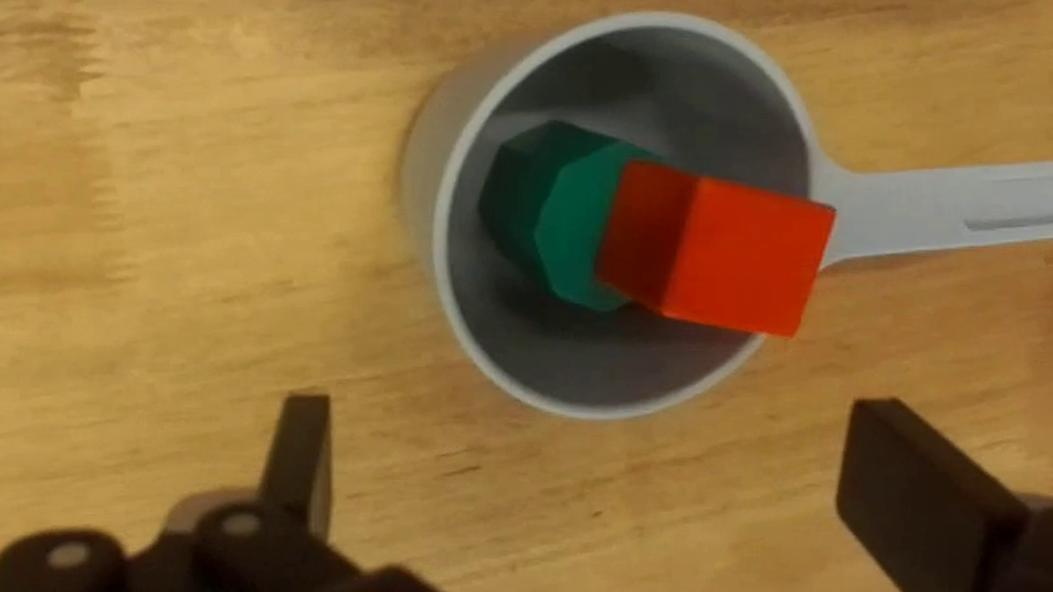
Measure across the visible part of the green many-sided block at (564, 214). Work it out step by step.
Real size: about 3.6 cm
Opposite edges: (541, 284), (592, 131)
Apparent size = sqrt((592 - 541)^2 + (284 - 131)^2) = 161 px
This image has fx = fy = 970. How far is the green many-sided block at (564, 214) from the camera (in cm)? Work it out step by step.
Distance = focal length * real size / apparent size = 970 * 3.6 / 161 = 21.7 cm
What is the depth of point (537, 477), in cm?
28.7
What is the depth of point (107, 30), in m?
0.218
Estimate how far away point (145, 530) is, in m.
0.261
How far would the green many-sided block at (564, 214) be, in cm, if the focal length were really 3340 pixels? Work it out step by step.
Distance = focal length * real size / apparent size = 3340 * 3.6 / 161 = 74.7 cm
